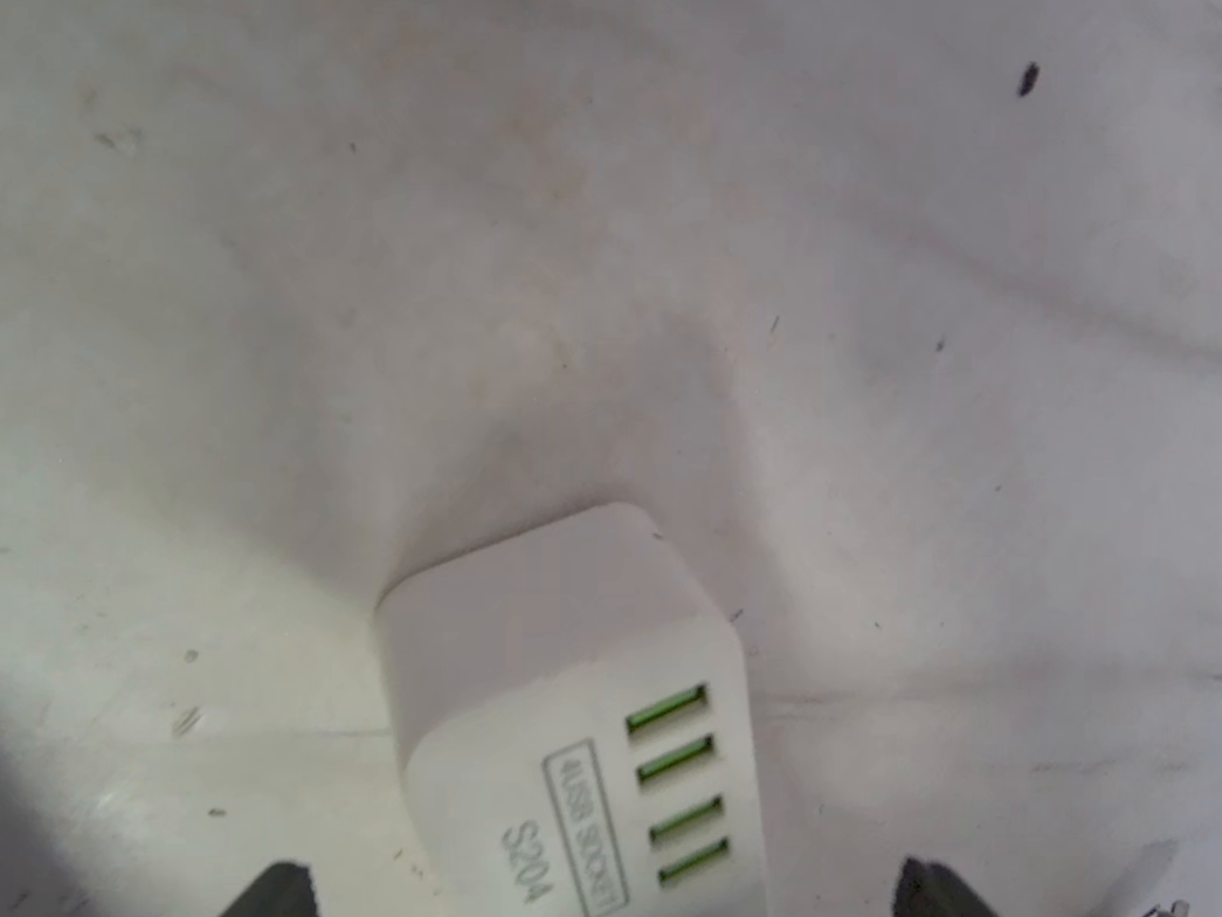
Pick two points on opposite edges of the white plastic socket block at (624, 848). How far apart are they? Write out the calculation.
Physical size ≈ 5.0 cm
Endpoints: (444, 878), (759, 826)
Size in pixels = sqrt((759 - 444)^2 + (878 - 826)^2) = 319 px
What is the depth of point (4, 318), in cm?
8.9
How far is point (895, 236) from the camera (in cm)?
13.9
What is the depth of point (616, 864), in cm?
11.8
